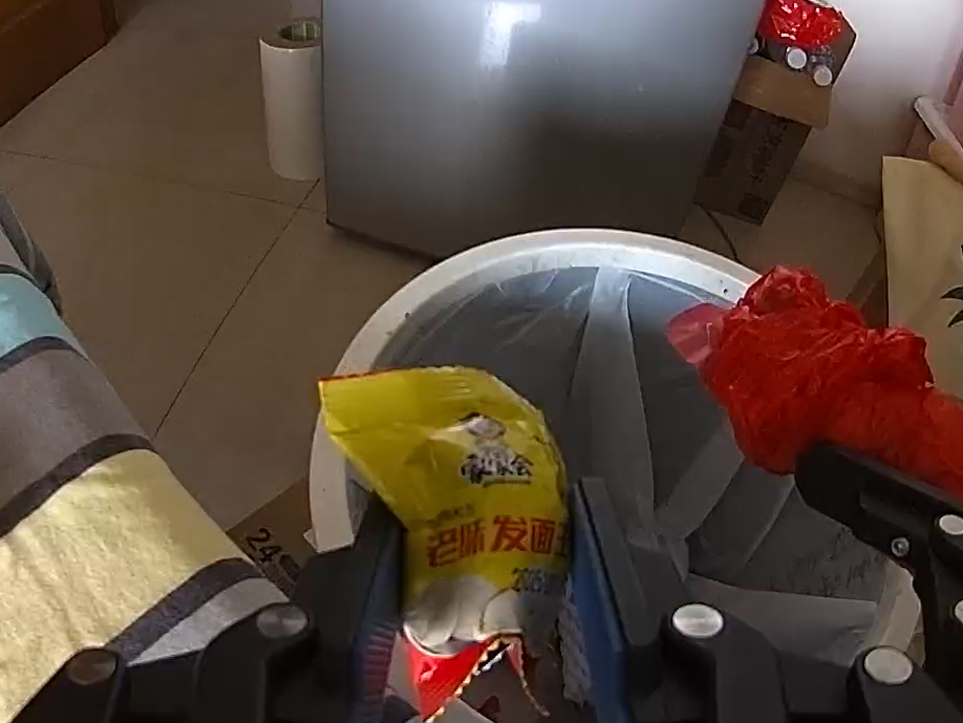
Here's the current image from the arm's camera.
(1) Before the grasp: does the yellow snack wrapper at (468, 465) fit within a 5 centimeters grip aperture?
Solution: Yes.
